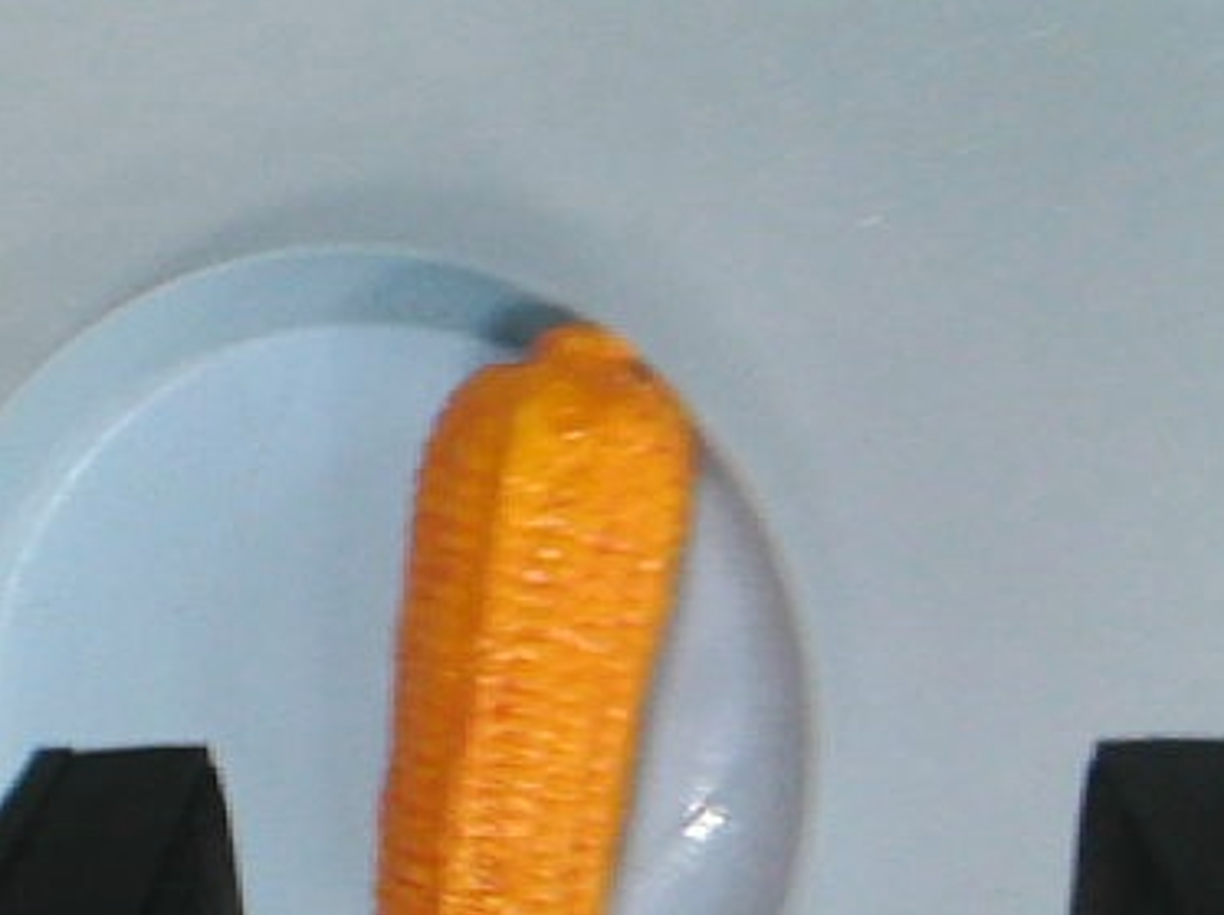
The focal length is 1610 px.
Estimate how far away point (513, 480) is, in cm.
25.9
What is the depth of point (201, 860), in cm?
10.5
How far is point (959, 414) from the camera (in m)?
0.293
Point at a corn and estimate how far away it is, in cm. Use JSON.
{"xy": [556, 460], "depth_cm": 26.0}
